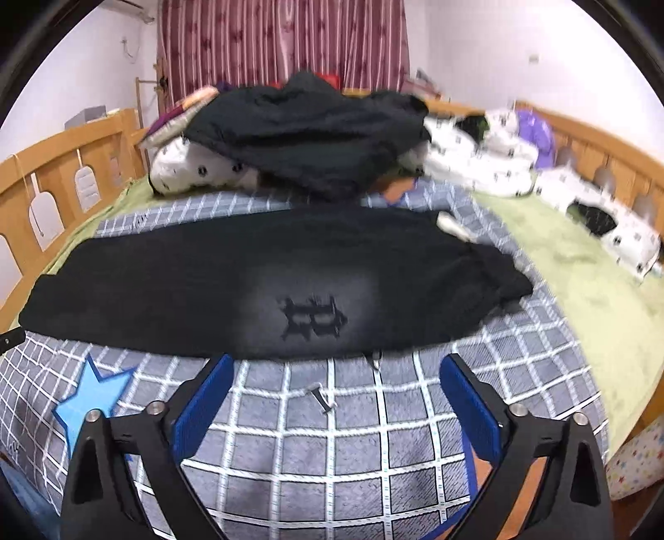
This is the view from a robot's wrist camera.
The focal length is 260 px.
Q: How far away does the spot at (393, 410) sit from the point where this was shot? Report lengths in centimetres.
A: 19.2 cm.
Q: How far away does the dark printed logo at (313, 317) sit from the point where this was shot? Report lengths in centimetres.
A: 25.1 cm.
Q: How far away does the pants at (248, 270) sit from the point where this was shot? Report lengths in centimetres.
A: 29.5 cm.
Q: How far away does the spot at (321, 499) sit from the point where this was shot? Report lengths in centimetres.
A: 13.4 cm.
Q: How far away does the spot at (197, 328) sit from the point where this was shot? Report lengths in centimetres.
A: 24.2 cm.
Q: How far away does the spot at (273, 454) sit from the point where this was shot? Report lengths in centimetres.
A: 16.1 cm.
